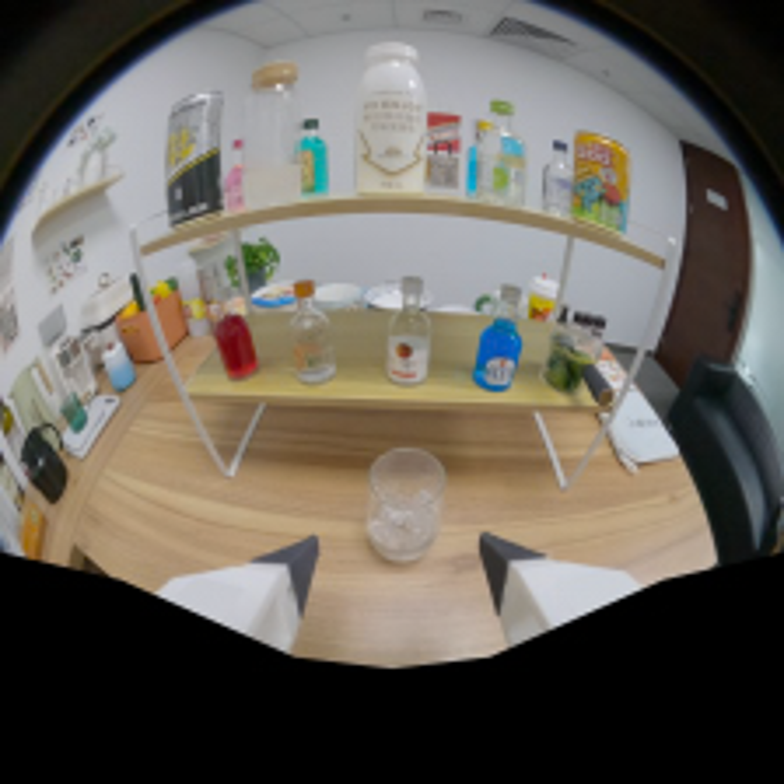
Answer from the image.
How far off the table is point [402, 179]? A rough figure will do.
It's 342 millimeters up.
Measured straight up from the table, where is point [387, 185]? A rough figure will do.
Its height is 337 millimeters.
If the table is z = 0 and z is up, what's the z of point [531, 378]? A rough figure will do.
Its height is 159 millimeters.
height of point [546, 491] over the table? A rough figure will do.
It's 0 millimeters up.
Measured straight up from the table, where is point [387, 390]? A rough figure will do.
It's 160 millimeters up.
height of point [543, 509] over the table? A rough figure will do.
It's 0 millimeters up.
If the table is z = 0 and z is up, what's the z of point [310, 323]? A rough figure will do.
It's 223 millimeters up.
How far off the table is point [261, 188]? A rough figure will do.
Its height is 345 millimeters.
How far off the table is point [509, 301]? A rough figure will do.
Its height is 248 millimeters.
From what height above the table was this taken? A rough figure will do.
It's 335 millimeters up.
